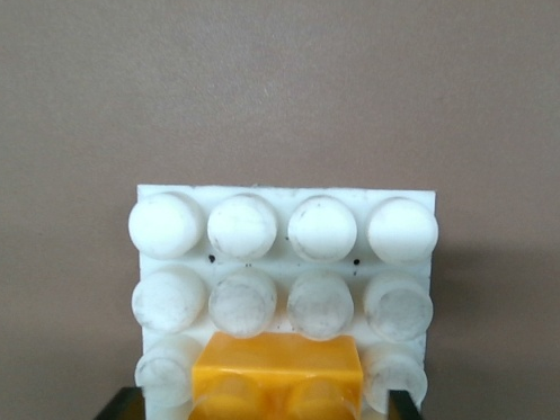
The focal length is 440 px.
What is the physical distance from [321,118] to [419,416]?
0.119 meters

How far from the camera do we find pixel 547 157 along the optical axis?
181mm

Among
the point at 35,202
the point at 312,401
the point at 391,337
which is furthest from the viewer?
the point at 35,202

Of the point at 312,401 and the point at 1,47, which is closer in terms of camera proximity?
the point at 312,401

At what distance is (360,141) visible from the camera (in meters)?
0.185

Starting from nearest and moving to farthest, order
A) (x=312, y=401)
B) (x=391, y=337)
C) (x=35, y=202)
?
1. (x=312, y=401)
2. (x=391, y=337)
3. (x=35, y=202)

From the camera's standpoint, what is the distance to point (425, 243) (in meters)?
0.167

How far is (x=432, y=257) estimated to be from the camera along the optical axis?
7.40 inches

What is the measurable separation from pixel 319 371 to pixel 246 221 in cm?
6.3

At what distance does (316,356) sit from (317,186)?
0.232ft

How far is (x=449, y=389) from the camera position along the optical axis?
193 millimetres

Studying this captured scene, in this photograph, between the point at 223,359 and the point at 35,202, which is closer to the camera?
the point at 223,359

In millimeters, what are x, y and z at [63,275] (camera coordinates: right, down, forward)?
(-99, 30, 200)

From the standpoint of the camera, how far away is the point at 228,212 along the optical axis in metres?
0.171

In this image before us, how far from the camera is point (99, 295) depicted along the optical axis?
20.0 cm

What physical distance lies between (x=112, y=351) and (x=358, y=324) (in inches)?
4.55

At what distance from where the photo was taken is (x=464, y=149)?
0.599ft

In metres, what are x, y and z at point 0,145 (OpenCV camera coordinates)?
(-0.122, -0.028, 0.196)

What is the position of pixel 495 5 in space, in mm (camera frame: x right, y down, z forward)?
(87, -82, 176)

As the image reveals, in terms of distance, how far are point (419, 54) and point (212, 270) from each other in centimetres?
12.5

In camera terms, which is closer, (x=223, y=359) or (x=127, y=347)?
(x=223, y=359)

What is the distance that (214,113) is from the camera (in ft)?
0.618

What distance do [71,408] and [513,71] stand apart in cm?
25.0
